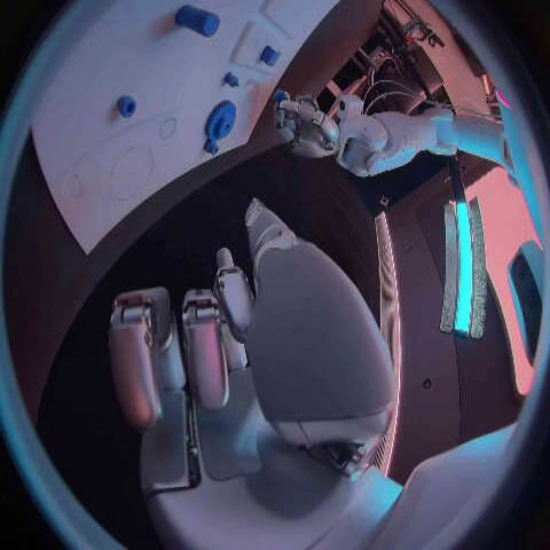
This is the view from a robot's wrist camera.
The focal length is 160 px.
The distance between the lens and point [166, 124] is 0.129 metres.
